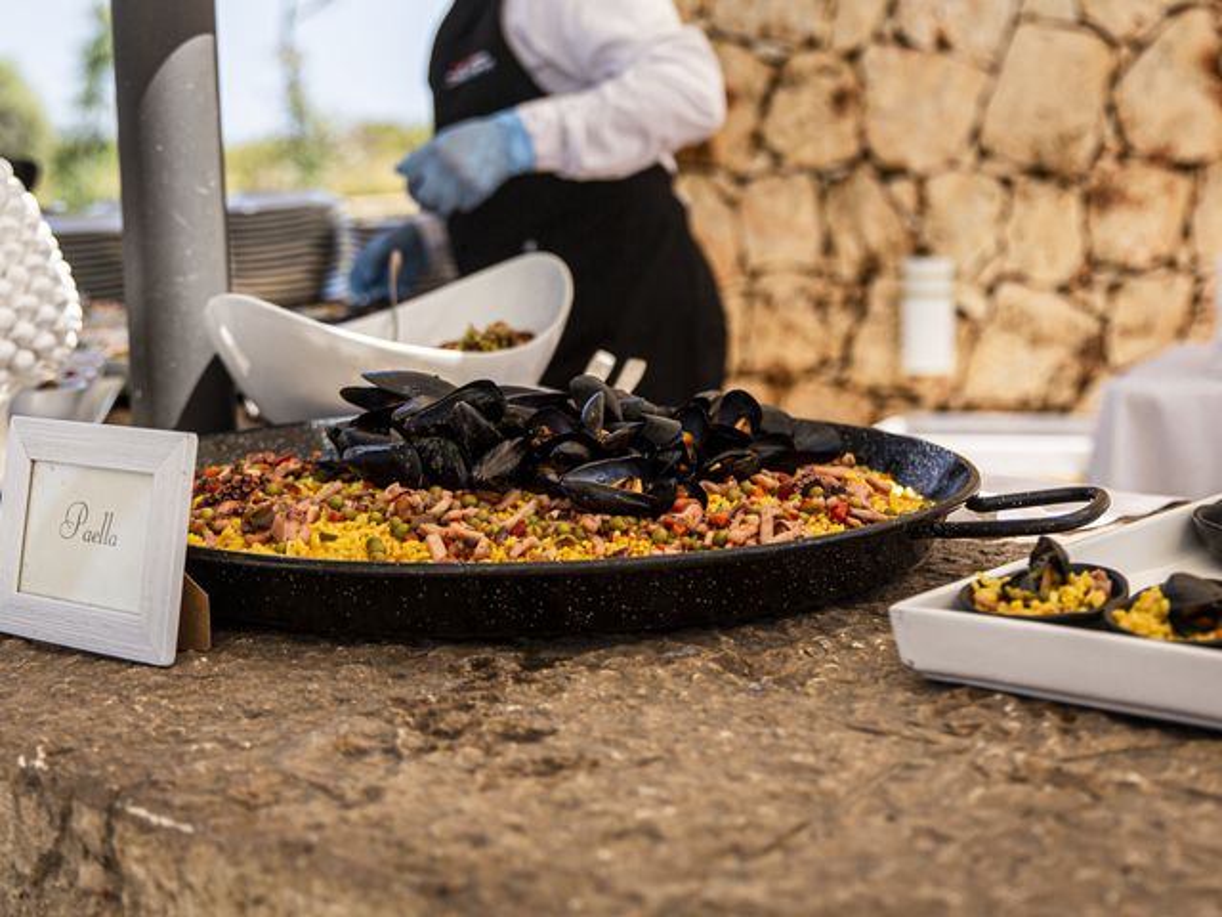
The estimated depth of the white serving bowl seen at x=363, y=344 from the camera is 1.50 m.
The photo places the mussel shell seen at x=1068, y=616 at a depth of 1.00 m.
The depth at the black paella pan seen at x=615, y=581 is 1.09 m.
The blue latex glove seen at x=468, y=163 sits 2.43 m from the camera.
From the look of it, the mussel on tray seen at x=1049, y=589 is 1.05 m from the camera.
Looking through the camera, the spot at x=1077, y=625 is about 1.00 m away.
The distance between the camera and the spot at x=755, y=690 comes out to 1.05 m.
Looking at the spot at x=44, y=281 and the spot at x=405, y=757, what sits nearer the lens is the spot at x=405, y=757.
